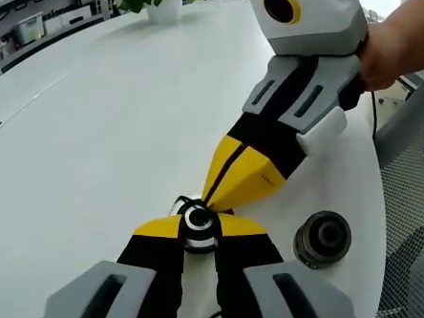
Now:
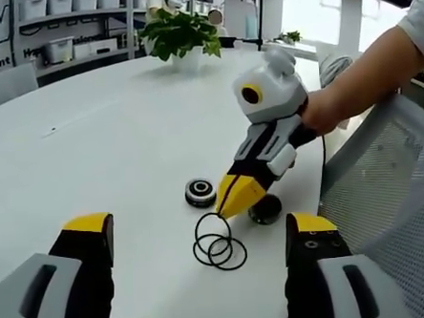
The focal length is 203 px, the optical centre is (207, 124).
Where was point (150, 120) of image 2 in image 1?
[114, 87]
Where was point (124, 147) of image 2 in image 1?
[75, 137]
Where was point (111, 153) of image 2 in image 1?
[57, 149]
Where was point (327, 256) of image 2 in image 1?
on the gripper
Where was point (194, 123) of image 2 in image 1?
[177, 83]
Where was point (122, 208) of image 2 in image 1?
[73, 257]
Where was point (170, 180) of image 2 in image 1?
[143, 196]
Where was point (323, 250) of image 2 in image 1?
on the gripper
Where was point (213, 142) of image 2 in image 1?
[209, 111]
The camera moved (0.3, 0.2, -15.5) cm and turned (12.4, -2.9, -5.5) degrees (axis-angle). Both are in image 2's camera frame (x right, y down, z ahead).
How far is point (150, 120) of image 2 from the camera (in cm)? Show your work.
Same point in image 1: (114, 87)
Lens distortion: too large to triangulate
Depth ≈ 48.3 cm
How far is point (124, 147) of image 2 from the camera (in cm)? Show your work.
Same point in image 1: (75, 137)
Lens distortion: too large to triangulate
Depth ≈ 37.7 cm
